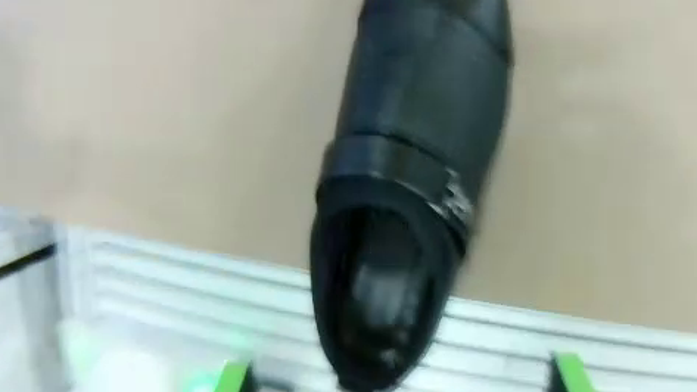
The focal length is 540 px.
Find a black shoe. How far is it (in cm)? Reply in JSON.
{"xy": [422, 111], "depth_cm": 25.5}
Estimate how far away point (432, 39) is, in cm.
25.9
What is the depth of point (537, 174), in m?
0.32
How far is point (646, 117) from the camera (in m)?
0.29
